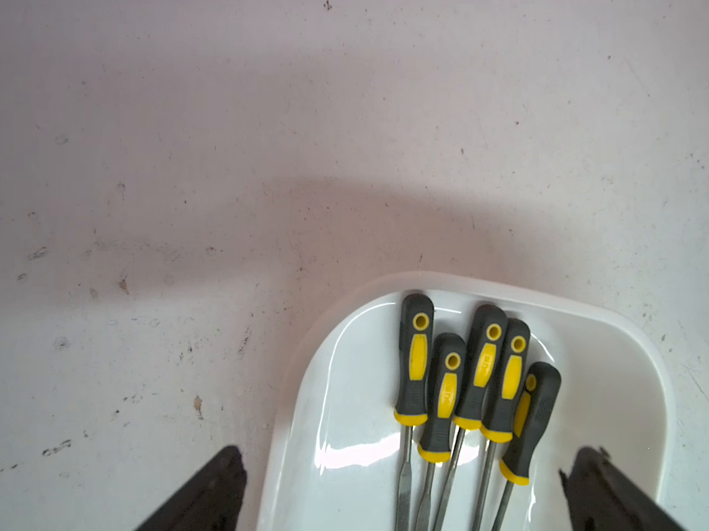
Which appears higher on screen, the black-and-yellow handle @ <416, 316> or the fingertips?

The black-and-yellow handle @ <416, 316>

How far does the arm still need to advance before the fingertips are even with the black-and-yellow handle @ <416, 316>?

Roughly 8.8 cm

